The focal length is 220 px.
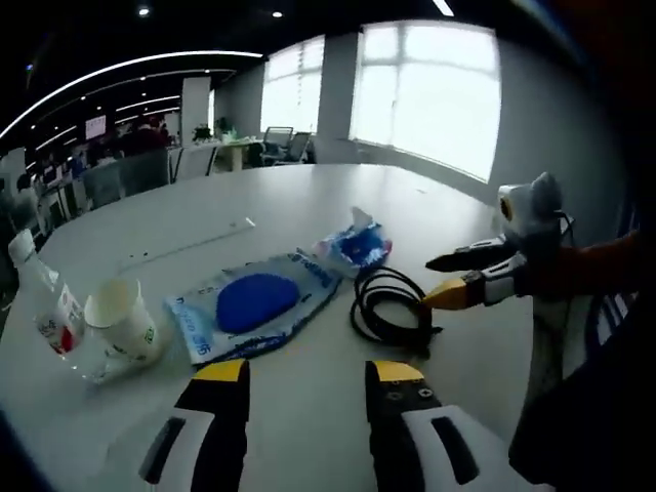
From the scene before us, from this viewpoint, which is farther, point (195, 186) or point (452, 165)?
point (452, 165)

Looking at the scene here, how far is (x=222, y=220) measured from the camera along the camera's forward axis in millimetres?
435

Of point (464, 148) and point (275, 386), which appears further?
point (464, 148)

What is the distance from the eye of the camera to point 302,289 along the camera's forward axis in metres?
0.283

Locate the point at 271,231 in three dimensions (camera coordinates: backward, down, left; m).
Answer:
(-0.404, -0.049, 0.096)

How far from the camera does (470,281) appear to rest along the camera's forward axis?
136 mm

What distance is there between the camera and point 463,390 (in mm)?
167

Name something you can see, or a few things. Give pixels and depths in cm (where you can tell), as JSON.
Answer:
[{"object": "plastic bottle", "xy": [41, 308]}, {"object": "blue tissue pack", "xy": [355, 246], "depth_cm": 35.1}, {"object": "white table", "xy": [441, 210]}, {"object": "thin pale strip", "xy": [195, 243], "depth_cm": 36.1}, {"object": "coiled black cable", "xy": [391, 309]}, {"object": "paper cup", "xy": [123, 323]}]

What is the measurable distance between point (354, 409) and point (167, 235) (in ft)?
1.521

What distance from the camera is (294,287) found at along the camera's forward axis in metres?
0.280

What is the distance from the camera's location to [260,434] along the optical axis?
0.448 ft

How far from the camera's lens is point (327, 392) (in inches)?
6.97

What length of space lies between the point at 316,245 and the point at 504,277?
0.924ft

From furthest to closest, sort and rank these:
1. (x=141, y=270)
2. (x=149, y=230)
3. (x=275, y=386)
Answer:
(x=149, y=230) > (x=141, y=270) > (x=275, y=386)

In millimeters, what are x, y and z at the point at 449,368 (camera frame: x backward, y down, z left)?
(-192, 127, -146)

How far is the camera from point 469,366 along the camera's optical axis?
19.1cm

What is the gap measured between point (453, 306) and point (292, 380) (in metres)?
0.160

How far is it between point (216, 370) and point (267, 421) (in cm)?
11.3
